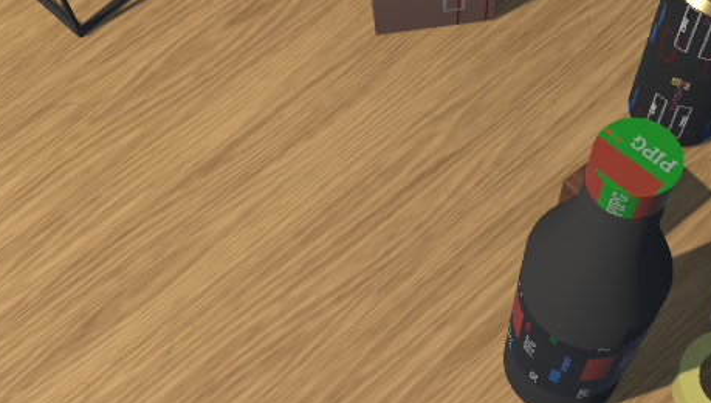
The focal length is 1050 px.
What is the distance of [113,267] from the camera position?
0.602m

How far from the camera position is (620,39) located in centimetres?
64.8

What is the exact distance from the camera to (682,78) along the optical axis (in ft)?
1.801

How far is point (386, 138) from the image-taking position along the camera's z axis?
62.8 centimetres

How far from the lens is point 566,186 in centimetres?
56.9

